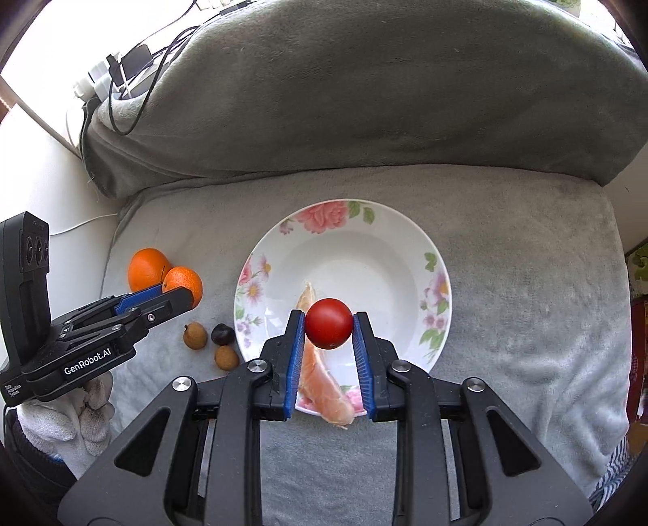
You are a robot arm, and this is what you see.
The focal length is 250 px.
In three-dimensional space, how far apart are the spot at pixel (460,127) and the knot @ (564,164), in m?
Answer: Not visible
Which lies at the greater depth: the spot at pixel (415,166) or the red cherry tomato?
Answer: The spot at pixel (415,166)
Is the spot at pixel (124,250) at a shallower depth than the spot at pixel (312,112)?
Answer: No
